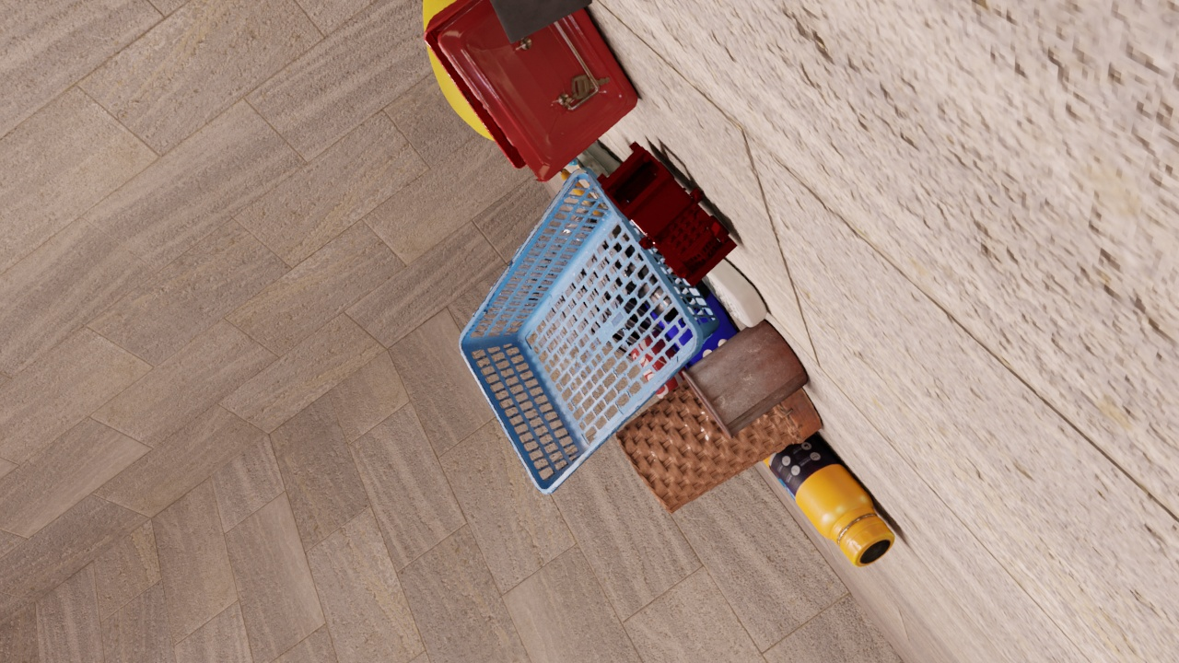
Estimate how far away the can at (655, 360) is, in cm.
113.6
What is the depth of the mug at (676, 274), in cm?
103.9
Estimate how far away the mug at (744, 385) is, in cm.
92.7
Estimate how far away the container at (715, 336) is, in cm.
114.2
